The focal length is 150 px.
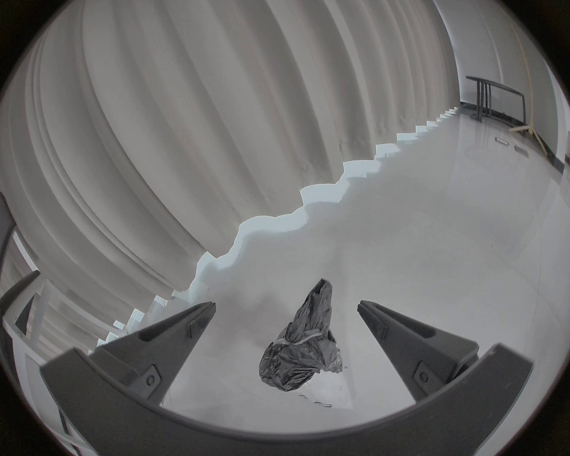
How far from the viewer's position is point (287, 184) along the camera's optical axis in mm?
403

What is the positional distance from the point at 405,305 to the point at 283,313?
0.230 meters

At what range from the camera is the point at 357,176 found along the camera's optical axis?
1.760 ft

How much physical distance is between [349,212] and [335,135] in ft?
0.781

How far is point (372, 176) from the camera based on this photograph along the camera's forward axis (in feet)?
1.652

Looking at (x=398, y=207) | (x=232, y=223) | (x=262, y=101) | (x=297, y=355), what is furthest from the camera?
(x=232, y=223)

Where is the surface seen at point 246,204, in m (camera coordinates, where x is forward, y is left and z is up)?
(0.472, 0.120, 0.076)

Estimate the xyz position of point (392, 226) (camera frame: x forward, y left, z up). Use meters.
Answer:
(0.328, -0.264, 0.006)

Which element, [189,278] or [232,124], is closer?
[232,124]

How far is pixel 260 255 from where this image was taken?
43.3 centimetres

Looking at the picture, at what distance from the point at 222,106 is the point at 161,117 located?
0.148m

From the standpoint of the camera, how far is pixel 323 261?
34.1cm

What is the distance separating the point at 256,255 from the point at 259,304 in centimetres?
15.0

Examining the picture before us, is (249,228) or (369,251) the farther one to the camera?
(249,228)

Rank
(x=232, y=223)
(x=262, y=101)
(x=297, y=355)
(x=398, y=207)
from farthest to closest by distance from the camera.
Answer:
(x=232, y=223)
(x=398, y=207)
(x=262, y=101)
(x=297, y=355)

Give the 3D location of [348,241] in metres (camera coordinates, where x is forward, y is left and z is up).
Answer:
(0.352, -0.154, -0.032)

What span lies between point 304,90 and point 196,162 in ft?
1.081

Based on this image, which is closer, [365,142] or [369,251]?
[369,251]

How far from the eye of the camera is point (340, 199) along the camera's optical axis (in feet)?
1.568

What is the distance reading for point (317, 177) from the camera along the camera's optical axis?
19.13 inches

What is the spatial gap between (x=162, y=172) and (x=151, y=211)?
0.403ft

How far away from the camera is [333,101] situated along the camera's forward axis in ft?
1.300

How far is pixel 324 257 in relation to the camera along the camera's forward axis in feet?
1.142
